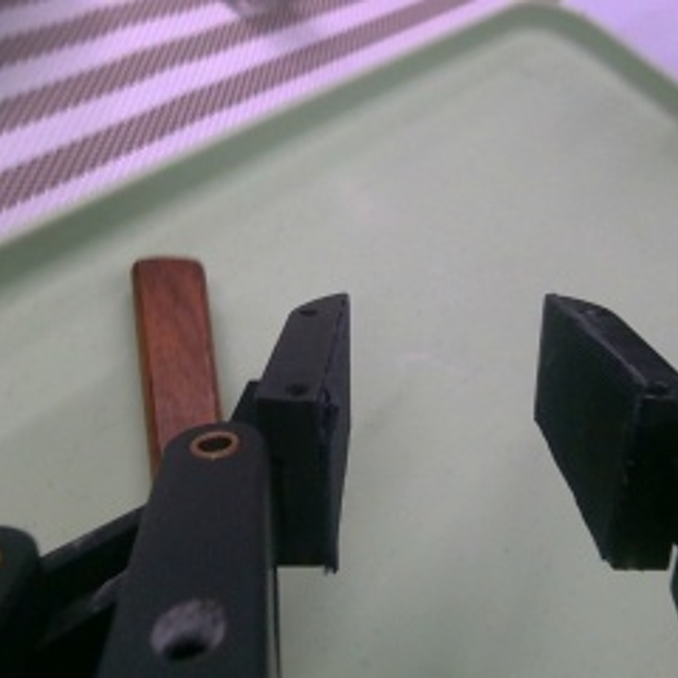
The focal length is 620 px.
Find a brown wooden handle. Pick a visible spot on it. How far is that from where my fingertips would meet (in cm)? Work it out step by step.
Where the fingertips would meet: pixel (439, 350), depth ≈ 11.2 cm
Brown wooden handle: pixel (170, 351), depth ≈ 13.2 cm
Ahead = object depth - fingertip depth = 13.2 - 11.2 = 2.0 cm
Right of the fingertips ≈ -5.6 cm
Down from the fingertips ≈ 0.1 cm
Distance = √(ahead² + right² + down²) = √(2.0² + (-5.6)² + 0.1²) = 5.9 cm
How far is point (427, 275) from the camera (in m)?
0.18
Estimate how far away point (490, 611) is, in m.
0.13
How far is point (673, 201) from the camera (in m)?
0.25
